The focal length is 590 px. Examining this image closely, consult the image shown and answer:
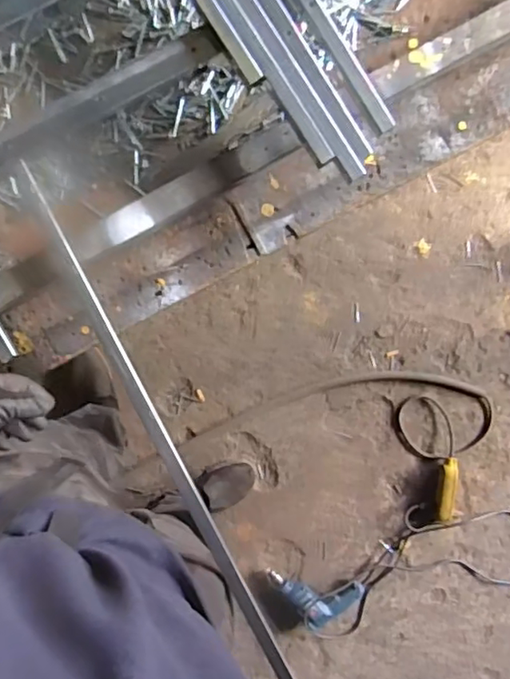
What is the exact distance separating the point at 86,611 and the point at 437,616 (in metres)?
1.487

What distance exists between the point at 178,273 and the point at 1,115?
31.9cm

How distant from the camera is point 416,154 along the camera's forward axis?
2.826 ft

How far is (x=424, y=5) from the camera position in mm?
877

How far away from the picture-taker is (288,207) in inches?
33.06

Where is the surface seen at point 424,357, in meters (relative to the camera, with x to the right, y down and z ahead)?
(0.437, 0.055, 1.559)

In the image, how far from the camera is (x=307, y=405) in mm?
1532

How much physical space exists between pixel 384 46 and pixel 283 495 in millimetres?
1054

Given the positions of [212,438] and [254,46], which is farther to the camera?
[212,438]

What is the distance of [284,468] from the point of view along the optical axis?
1.532m

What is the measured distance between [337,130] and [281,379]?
2.829 ft

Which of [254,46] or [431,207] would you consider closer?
[254,46]

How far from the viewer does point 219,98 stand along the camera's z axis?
2.742 ft

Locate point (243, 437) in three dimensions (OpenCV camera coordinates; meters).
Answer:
(-0.032, 0.262, 1.523)

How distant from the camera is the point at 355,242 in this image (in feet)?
5.115

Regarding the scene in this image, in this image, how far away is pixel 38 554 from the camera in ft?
1.457

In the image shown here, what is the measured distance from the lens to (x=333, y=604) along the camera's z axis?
4.967ft

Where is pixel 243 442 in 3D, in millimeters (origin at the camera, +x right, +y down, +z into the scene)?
(-32, 274, 1522)

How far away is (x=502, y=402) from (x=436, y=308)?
0.309 m

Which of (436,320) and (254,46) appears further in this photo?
(436,320)

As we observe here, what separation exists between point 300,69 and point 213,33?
0.112 m
